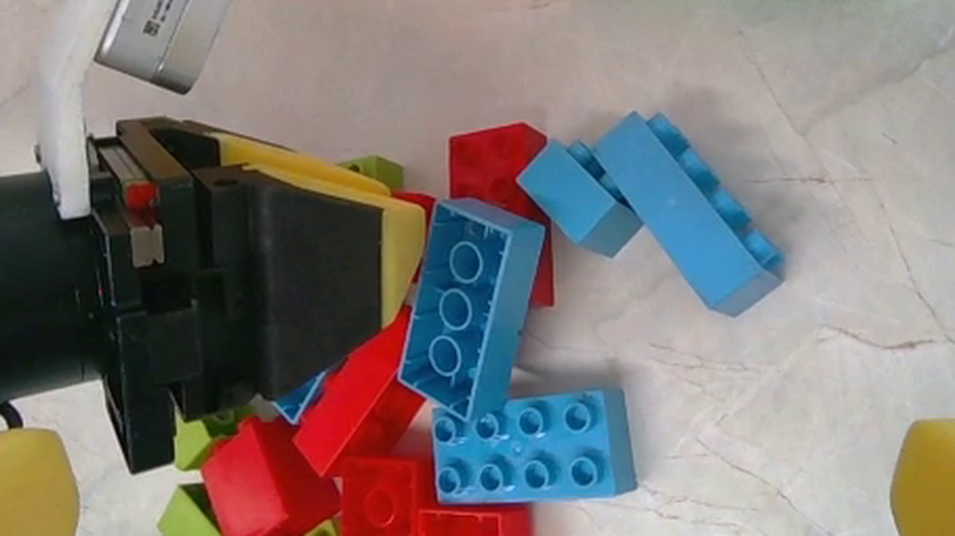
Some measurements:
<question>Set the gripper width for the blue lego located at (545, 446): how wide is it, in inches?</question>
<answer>Looks like 1.2 in.</answer>
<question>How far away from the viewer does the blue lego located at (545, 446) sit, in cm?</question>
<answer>About 26.2 cm.</answer>
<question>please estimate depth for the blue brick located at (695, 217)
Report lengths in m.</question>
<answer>It's roughly 0.242 m from the lens.</answer>
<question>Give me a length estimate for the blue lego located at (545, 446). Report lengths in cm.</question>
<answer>6.5 cm or so.</answer>
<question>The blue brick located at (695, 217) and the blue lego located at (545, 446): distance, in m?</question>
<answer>Just about 0.087 m.</answer>
